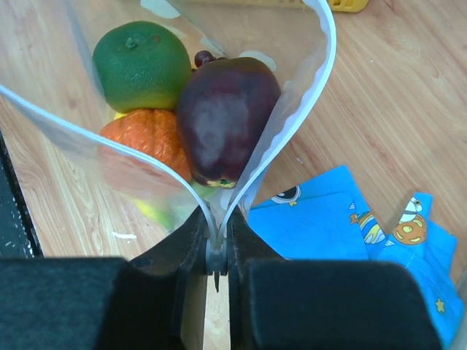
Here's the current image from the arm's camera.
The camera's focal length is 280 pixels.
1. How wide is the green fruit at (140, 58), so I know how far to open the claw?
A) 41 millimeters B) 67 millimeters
B)
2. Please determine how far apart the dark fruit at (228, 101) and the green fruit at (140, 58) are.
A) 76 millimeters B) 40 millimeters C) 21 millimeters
A)
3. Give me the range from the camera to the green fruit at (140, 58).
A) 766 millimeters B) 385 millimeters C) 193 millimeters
C)
